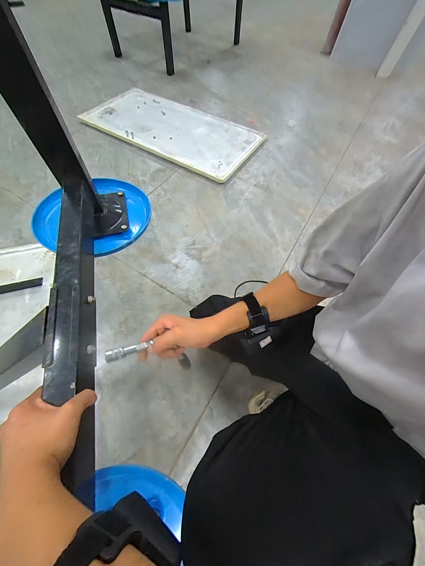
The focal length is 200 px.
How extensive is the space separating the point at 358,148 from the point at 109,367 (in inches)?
77.83

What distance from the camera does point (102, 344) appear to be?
69.9cm

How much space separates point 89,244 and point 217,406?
0.606 metres

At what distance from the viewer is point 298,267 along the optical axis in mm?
316

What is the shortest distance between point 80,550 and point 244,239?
36.37 inches

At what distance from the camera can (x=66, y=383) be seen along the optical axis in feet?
0.829

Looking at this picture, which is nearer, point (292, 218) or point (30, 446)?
point (30, 446)

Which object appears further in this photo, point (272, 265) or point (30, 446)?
point (272, 265)

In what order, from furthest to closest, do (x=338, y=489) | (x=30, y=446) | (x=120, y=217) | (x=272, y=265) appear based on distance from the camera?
(x=272, y=265)
(x=120, y=217)
(x=338, y=489)
(x=30, y=446)

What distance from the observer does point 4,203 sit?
40.12 inches

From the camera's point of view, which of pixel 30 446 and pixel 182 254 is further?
pixel 182 254

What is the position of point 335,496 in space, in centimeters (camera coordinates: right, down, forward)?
(13.5, 23.4, 21.4)

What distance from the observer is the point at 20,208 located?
99.9cm

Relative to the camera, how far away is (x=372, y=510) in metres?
0.205

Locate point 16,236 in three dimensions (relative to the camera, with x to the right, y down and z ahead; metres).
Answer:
(-0.910, -0.217, 0.905)

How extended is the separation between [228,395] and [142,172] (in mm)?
1232

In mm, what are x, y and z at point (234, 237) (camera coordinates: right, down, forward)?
(104, -221, 941)

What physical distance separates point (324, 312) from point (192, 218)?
0.794m

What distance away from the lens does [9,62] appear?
27.6cm

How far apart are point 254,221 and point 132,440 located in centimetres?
99.2

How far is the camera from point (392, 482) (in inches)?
9.11

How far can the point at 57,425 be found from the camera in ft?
0.685

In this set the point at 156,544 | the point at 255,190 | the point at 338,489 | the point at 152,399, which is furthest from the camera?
the point at 255,190
